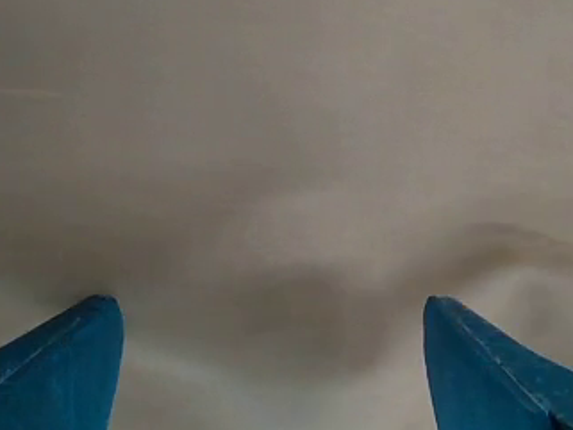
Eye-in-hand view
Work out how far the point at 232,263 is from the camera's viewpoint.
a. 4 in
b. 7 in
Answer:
b
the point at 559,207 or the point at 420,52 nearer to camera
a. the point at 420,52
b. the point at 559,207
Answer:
a
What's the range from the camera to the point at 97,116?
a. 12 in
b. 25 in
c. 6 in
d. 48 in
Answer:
c
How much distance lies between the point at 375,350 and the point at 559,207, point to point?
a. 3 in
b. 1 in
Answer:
a
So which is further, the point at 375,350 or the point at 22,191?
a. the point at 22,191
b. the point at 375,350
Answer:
b
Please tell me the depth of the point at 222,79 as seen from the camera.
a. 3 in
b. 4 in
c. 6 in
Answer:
c
